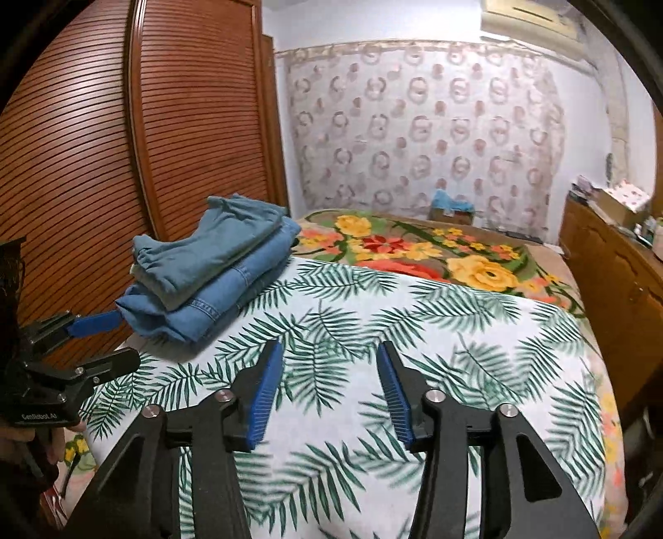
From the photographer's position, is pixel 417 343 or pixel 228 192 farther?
pixel 228 192

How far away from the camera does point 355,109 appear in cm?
165.2

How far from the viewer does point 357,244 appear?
44.98 inches

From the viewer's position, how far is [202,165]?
86.2cm

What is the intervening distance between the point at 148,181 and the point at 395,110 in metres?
1.668

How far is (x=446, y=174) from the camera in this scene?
165.1cm

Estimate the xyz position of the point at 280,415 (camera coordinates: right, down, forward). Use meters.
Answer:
(-0.053, 0.137, 0.241)

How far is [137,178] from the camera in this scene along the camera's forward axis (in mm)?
639

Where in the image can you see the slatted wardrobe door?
(104, 145)

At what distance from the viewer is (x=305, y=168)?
2109 mm

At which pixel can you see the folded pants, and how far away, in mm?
[216, 248], 359 mm

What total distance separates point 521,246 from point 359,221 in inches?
34.41

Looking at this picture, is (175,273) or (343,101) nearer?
(175,273)

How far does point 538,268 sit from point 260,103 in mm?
1512

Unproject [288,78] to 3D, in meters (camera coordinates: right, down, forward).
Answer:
(-0.364, -1.723, 1.666)

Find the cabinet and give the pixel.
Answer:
(613, 290)

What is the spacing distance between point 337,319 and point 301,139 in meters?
2.066

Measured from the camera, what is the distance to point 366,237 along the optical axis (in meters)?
1.188

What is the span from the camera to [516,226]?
5.048ft

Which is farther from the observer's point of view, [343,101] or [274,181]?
[343,101]
